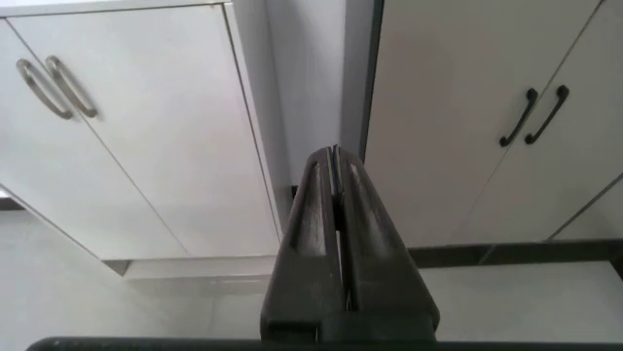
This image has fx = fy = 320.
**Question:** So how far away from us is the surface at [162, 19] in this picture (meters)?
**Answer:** ~0.428 meters

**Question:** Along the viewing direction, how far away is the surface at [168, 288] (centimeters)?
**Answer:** ~102.7 centimeters

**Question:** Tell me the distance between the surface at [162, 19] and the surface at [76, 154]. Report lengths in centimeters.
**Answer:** ~40.8 centimeters

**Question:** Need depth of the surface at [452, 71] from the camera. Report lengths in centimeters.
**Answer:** ~53.5 centimeters

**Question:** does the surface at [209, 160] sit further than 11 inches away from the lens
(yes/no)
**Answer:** Yes

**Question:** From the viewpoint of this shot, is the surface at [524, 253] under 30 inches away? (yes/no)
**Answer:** No

